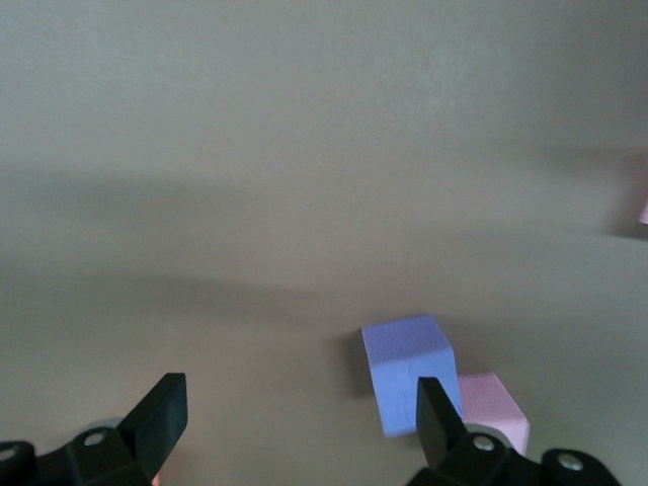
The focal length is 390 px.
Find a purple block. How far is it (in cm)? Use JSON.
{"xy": [408, 348], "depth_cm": 27.5}
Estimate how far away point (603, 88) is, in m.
0.28
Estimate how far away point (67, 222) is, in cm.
29.6
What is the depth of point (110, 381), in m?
0.34
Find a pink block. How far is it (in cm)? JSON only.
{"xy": [489, 405], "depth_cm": 30.3}
